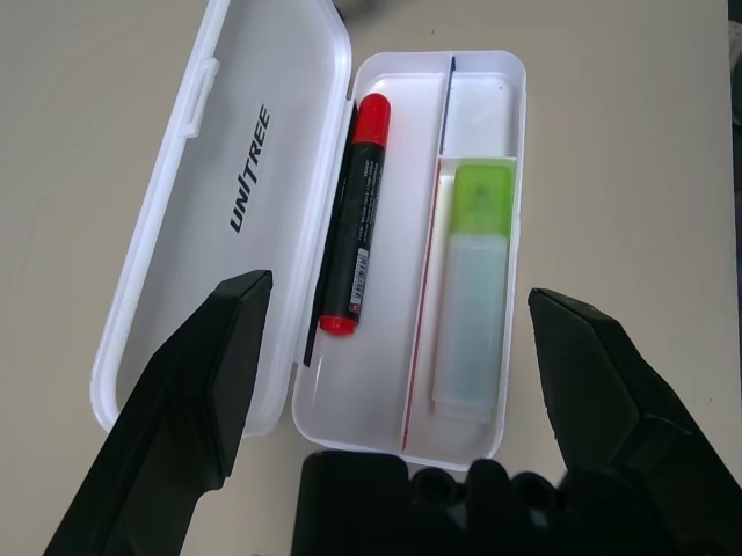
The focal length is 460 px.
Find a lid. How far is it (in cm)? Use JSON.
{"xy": [253, 180], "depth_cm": 18.0}
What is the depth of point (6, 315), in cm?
26.2
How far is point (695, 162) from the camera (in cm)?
20.3
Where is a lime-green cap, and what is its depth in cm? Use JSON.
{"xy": [482, 188], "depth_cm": 20.7}
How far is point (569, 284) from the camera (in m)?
0.199
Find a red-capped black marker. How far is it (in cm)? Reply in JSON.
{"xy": [351, 246], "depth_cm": 20.8}
